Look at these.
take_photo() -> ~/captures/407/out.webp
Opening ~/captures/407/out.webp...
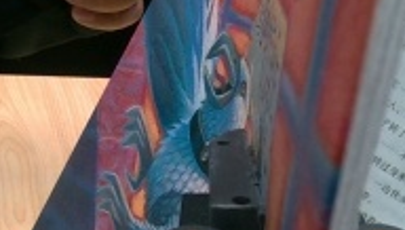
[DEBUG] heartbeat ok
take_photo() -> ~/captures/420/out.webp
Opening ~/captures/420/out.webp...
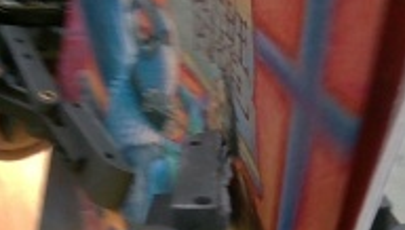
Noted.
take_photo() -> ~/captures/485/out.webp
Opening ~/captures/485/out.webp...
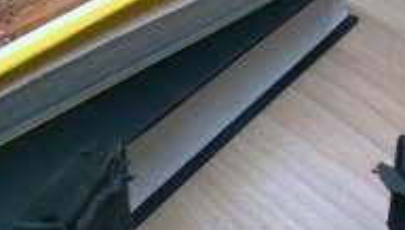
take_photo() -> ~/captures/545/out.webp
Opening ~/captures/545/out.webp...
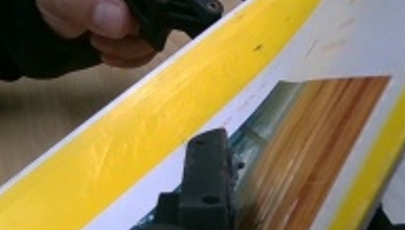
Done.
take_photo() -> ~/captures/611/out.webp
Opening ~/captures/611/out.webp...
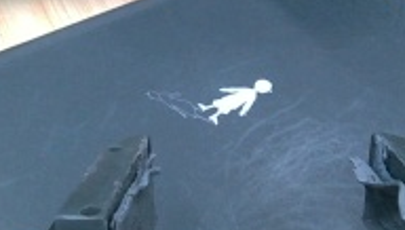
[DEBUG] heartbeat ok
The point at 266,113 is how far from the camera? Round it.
~6 inches.
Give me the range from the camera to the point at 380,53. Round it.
~7 inches.
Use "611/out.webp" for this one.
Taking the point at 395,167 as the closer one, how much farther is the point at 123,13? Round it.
~4 inches.
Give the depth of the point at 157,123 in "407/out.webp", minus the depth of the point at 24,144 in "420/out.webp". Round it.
-4 inches.
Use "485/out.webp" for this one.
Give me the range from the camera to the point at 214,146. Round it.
~7 inches.
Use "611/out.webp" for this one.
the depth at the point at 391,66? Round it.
~6 inches.
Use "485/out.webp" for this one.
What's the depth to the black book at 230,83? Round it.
~6 inches.
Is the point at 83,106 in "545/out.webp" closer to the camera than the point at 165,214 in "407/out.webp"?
No.
